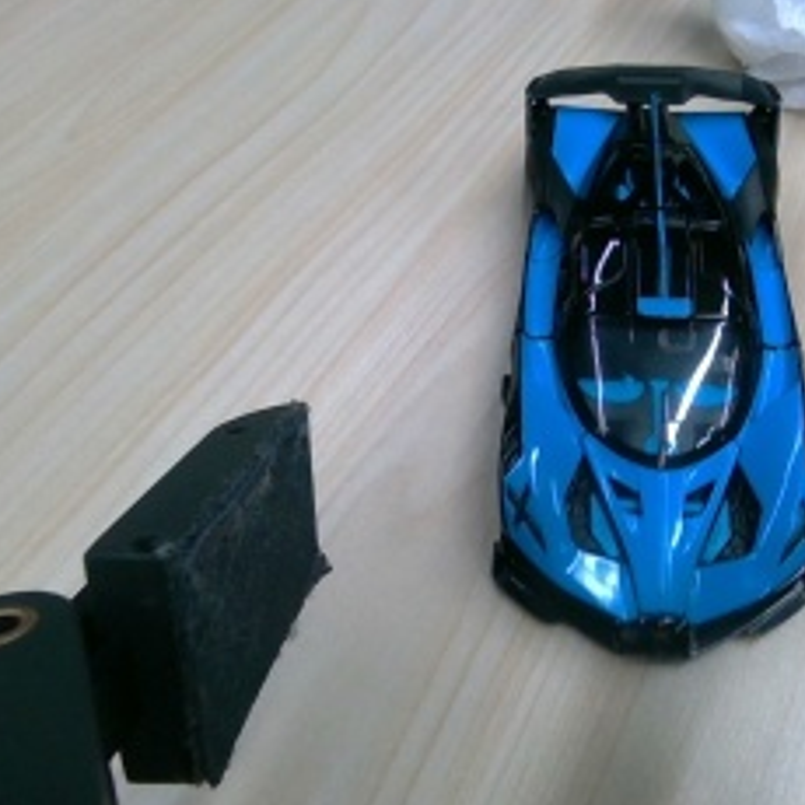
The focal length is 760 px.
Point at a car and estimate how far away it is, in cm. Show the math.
Pixel: (663, 481)
Edge pixels: (512, 356), (802, 366)
Apparent size = √((802 - 512)² + (366 - 356)²) = 290 px
Actual size ≈ 6.3 cm
Distance from the camera = focal length · actual size / apparent size = 760 · 6.3 / 290 = 16.5 cm
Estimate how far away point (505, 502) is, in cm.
15.7
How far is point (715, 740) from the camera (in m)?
0.146
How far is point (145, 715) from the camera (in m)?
0.068
